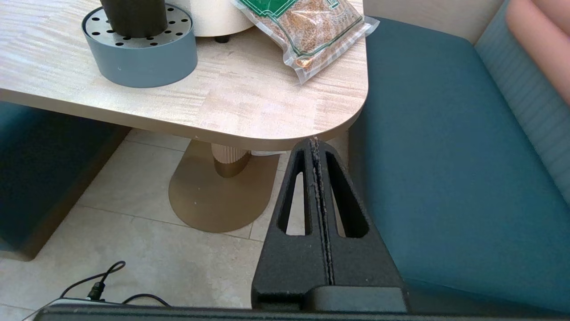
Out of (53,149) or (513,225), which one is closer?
(513,225)

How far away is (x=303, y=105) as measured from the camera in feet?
1.138

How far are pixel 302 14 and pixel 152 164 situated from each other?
0.916 metres

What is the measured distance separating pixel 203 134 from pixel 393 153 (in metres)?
0.564

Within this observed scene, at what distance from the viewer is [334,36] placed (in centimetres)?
38.5

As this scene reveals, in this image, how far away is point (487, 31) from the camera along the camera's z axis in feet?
3.676

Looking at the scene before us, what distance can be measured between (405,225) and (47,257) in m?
1.024

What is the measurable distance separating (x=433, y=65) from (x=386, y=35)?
23.2 centimetres

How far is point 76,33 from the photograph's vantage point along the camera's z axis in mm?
383

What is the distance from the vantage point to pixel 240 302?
0.874 m

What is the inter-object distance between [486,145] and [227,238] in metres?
0.835

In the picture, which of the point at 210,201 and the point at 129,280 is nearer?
the point at 129,280

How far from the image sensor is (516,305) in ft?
1.803

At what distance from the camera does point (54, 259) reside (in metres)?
0.846

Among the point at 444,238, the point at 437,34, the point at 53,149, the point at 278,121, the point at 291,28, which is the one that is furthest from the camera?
the point at 437,34

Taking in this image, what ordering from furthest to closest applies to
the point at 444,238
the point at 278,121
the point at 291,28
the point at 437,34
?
1. the point at 437,34
2. the point at 444,238
3. the point at 291,28
4. the point at 278,121

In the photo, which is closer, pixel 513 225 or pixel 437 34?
pixel 513 225

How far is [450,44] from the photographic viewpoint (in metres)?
1.146

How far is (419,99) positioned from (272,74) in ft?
2.221

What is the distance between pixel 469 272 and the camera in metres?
0.560

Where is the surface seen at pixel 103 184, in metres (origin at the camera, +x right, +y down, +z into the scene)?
(-0.661, 0.077, 1.006)

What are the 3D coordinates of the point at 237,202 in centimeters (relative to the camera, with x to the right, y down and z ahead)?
(-18.3, 14.1, 103.0)

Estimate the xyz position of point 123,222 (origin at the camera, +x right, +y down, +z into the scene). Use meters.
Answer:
(-0.548, 0.196, 0.933)
